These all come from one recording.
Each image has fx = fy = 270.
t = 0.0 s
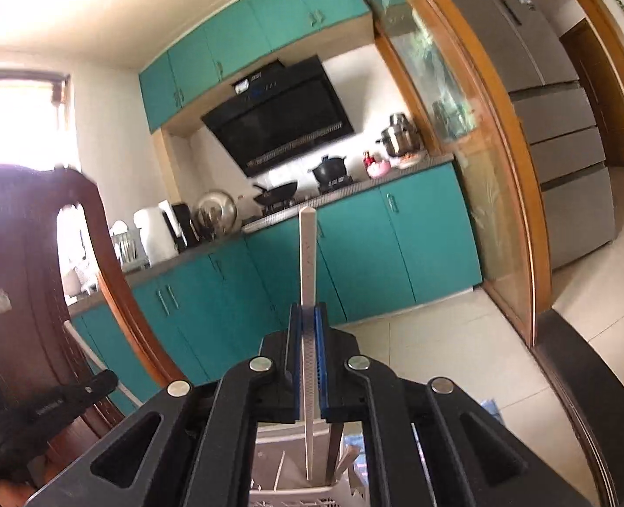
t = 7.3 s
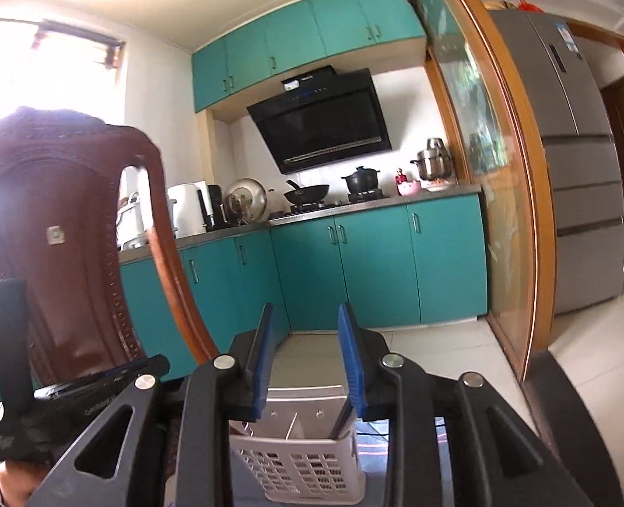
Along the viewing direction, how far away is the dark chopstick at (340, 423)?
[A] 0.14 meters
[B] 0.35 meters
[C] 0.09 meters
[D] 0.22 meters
D
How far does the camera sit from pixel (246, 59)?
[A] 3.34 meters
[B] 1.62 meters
B
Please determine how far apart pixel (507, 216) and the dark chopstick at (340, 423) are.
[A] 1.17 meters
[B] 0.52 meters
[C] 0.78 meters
A
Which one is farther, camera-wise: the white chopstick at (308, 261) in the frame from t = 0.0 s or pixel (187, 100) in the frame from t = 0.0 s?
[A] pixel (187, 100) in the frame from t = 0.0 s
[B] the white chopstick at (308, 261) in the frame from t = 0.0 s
A
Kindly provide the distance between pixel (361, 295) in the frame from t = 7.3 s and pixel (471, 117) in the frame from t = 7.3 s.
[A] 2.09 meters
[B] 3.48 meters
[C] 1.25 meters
C
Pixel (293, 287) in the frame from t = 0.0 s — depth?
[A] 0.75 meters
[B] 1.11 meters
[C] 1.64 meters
C
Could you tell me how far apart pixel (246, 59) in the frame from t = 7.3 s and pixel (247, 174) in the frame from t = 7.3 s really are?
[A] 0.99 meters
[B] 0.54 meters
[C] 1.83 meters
A
